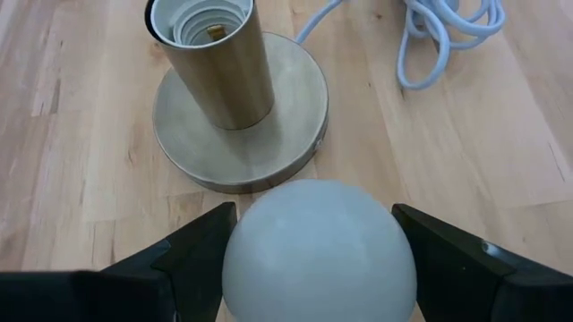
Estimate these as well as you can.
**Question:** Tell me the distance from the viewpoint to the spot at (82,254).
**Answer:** Around 14.7 centimeters.

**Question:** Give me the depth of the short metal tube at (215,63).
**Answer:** Roughly 10.9 centimeters from the viewpoint.

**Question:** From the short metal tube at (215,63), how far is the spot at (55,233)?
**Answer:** About 13.1 centimeters apart.

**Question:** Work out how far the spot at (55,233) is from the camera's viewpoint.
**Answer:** It's roughly 15.3 centimeters from the lens.

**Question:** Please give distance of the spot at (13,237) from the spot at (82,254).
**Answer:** My estimate is 4.4 centimeters.

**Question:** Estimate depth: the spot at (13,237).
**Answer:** Depth: 15.5 centimeters.

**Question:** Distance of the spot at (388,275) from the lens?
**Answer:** Roughly 7.5 centimeters from the viewpoint.

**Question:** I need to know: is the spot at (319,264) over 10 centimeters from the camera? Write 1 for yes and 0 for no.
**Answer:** 0

